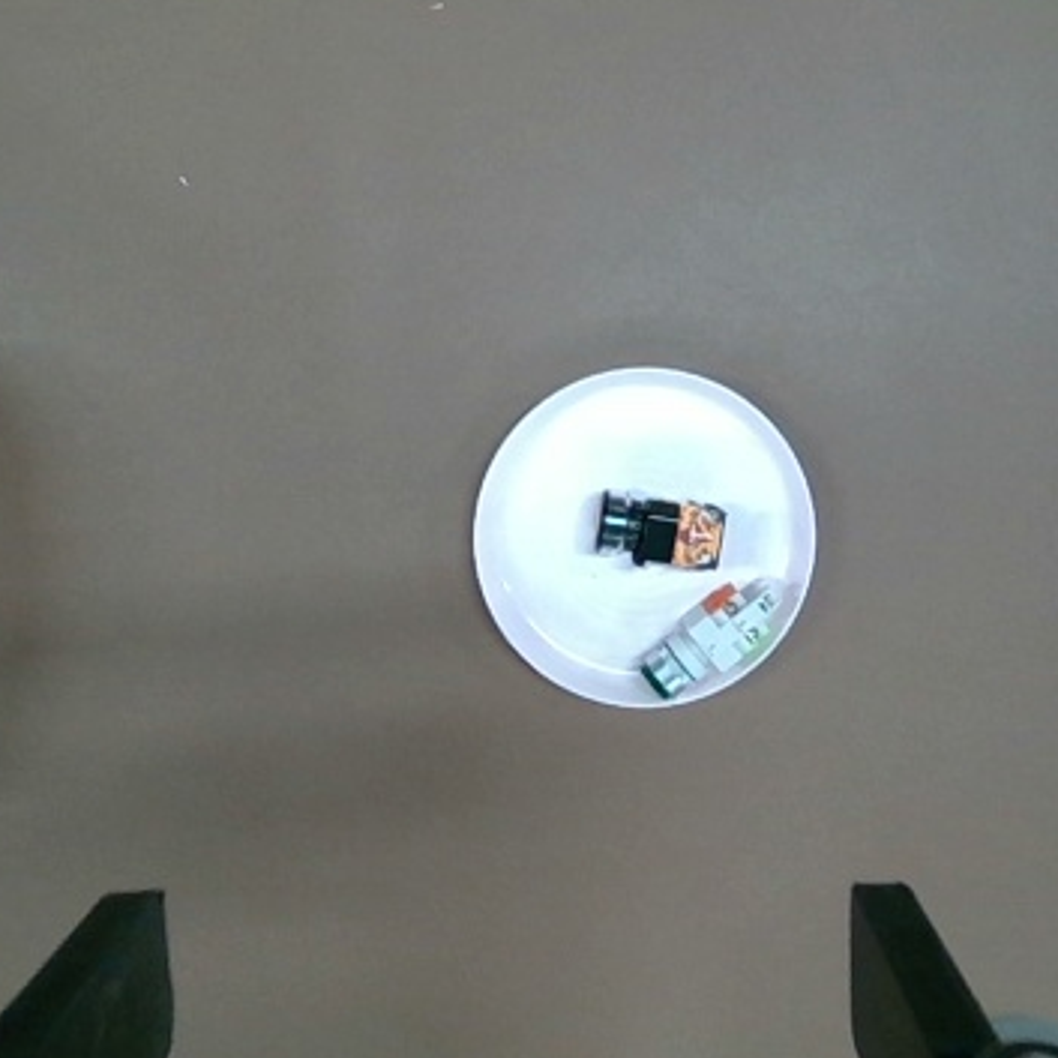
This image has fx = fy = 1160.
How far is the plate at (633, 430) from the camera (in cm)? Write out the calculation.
Actual size ≈ 18.6 cm
Edges: (475, 537), (813, 537)
Size in the image = 813 - 475 = 338 px
Distance = focal length × actual size / size in the image = 1160 × 18.6 / 338 = 63.8 cm
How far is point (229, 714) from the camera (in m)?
0.66
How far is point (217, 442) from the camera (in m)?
0.65
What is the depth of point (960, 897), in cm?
66.3
